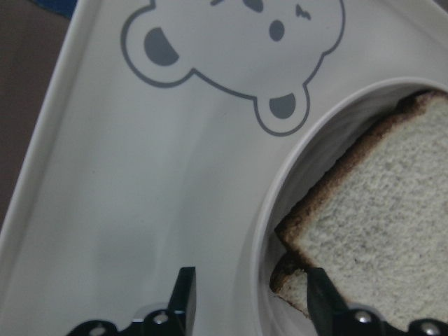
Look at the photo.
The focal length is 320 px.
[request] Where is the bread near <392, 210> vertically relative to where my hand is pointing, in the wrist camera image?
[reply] 3.6 centimeters up
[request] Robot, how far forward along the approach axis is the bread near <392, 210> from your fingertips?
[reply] about 0.9 centimeters
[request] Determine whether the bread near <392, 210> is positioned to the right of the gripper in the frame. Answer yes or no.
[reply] yes
